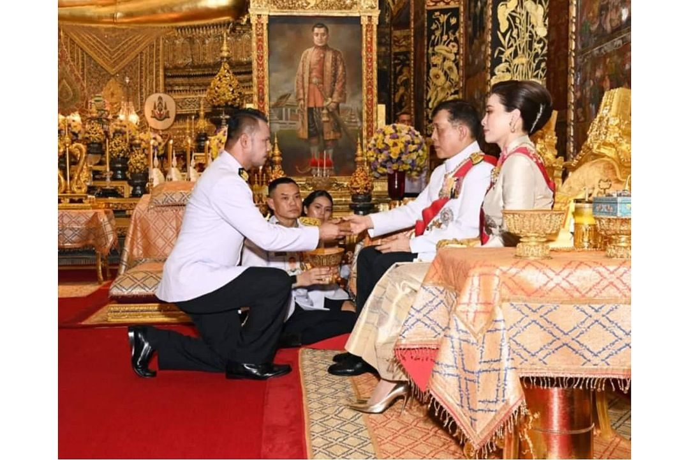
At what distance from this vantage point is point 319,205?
16.6 feet

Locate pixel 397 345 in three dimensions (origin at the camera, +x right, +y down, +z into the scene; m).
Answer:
(0.19, 0.40, 2.33)

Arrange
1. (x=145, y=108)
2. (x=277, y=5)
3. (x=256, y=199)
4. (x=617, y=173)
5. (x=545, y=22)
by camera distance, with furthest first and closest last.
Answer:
(x=145, y=108), (x=277, y=5), (x=256, y=199), (x=545, y=22), (x=617, y=173)

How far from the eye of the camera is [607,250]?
7.18 feet

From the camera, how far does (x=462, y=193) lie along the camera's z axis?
3.36 m

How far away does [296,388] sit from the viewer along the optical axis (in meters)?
3.40

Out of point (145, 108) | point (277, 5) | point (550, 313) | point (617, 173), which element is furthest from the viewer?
point (145, 108)

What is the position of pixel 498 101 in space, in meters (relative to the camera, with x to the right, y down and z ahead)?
(0.65, -0.54, 2.84)

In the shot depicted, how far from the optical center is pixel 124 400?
127 inches

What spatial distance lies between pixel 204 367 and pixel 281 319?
0.53 m

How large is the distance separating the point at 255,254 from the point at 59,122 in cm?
537

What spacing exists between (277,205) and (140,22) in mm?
8805

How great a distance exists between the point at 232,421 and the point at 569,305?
1.58 meters

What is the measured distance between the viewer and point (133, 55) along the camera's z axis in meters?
11.9

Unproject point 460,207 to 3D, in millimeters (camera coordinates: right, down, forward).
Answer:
(582, -113, 3352)

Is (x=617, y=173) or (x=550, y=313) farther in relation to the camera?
(x=617, y=173)

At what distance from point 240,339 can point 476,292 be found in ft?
6.35

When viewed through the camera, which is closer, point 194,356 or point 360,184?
point 194,356

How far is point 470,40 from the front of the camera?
27.2 feet

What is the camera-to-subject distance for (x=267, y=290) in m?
3.58

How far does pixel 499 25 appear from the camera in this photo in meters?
6.34

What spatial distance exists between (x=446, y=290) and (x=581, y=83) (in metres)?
3.35

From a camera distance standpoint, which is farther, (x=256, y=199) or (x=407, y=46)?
(x=407, y=46)
